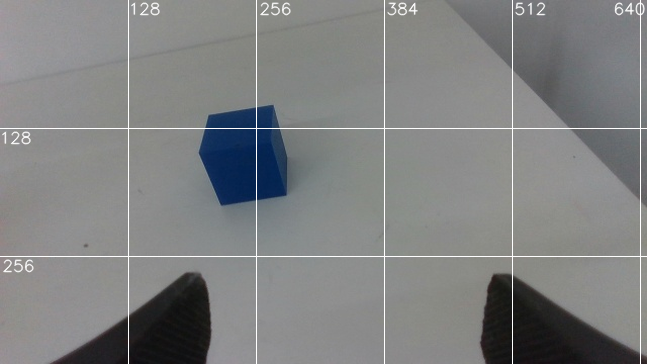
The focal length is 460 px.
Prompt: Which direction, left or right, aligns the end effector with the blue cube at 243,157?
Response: left

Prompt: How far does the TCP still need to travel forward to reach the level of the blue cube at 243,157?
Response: 20.2 centimeters

